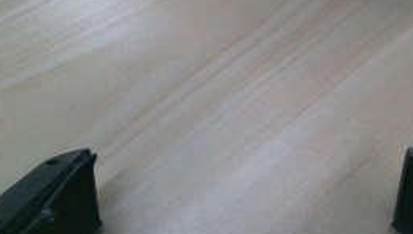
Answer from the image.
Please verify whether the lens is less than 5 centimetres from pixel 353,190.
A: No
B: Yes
A
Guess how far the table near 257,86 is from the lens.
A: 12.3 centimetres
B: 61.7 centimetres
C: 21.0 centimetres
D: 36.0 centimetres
A
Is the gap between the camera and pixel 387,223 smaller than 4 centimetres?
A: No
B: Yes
A
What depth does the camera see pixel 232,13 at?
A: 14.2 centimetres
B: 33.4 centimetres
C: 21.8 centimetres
A
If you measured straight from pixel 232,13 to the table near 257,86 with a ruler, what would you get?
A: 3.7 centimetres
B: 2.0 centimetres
A
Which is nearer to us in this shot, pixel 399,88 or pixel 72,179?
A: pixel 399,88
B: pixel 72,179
B
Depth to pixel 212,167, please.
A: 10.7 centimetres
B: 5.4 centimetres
A
